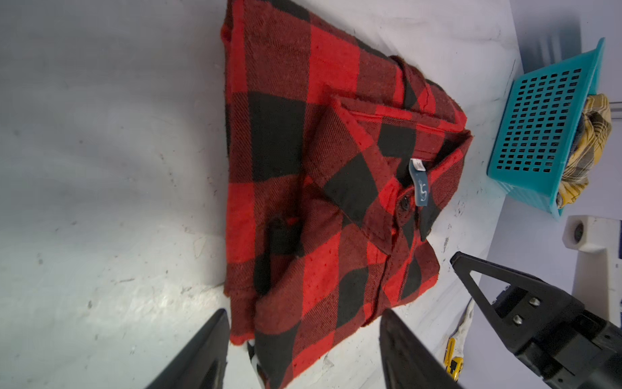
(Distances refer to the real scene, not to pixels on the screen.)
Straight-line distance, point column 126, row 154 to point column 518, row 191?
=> About 639 mm
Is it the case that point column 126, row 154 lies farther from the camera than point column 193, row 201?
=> No
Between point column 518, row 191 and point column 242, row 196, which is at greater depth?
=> Point column 518, row 191
